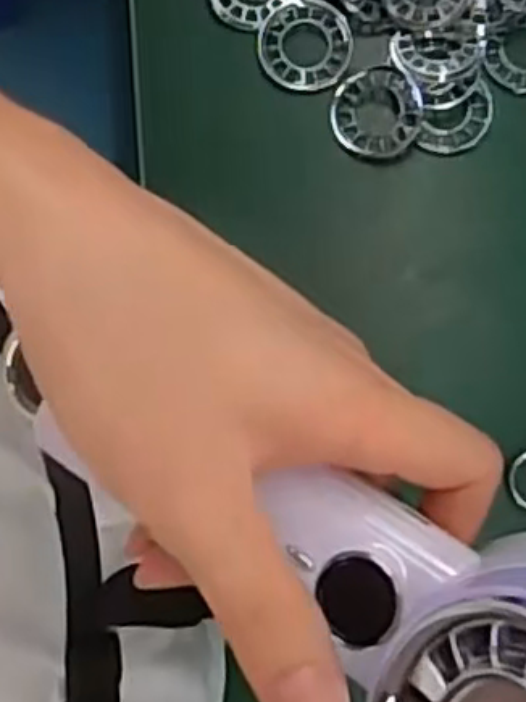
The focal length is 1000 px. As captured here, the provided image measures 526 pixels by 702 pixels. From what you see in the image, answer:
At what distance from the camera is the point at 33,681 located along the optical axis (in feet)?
1.117

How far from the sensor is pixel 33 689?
341 mm

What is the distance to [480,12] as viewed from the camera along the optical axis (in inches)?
23.81

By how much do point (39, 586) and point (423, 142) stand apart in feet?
1.230

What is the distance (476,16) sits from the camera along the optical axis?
1.986ft

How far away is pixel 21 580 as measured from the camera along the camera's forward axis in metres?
0.341

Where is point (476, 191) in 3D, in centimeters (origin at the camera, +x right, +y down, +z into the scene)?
(13.3, -9.9, 60.8)

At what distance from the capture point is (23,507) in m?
0.351

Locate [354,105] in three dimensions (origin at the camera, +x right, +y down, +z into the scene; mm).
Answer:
(57, -155, 617)

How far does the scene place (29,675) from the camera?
13.32 inches

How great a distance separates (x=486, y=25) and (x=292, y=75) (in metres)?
0.128

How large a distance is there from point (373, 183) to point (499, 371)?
0.473 ft

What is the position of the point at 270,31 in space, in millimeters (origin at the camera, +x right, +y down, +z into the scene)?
(4, -207, 631)

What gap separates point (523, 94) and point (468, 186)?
0.234 ft

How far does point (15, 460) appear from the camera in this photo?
0.350 meters

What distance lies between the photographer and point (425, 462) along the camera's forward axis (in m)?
0.248

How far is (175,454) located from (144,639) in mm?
206

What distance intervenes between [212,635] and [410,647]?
0.809 feet
